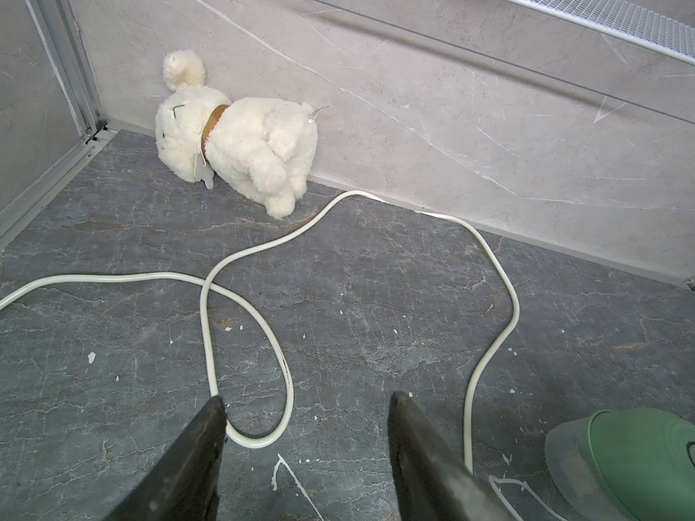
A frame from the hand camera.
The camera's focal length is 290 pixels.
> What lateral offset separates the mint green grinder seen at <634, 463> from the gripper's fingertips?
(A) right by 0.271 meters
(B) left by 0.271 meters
A
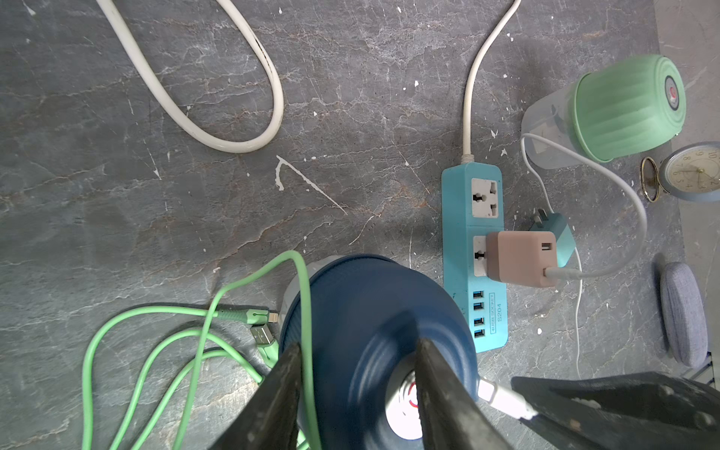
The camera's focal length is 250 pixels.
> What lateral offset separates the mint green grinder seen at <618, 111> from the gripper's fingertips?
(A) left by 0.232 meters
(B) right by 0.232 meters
B
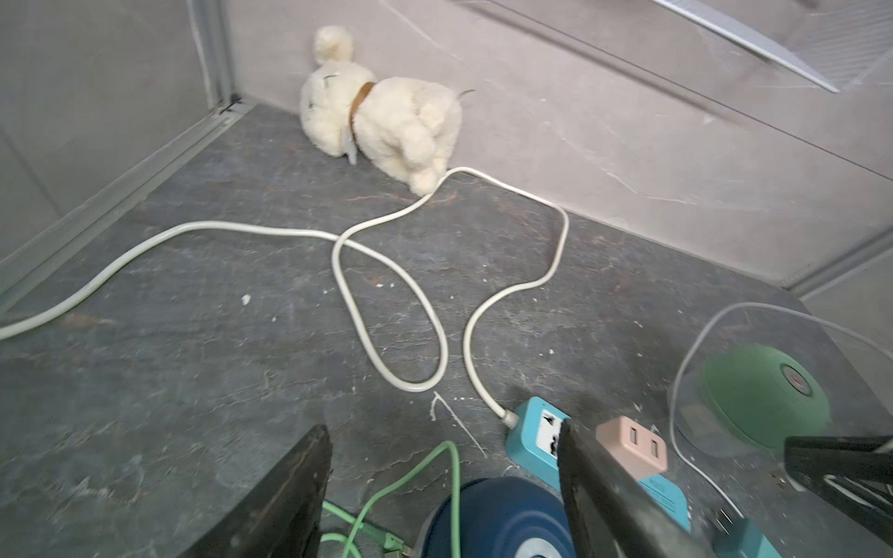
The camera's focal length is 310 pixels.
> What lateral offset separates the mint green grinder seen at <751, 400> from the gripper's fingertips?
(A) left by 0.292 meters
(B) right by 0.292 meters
B
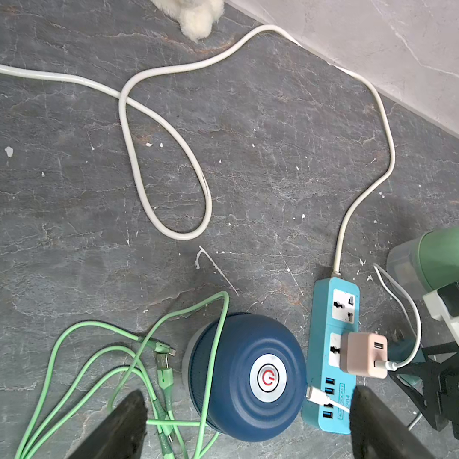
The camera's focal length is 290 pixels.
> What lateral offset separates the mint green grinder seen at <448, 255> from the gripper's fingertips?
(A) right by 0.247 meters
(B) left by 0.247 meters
A
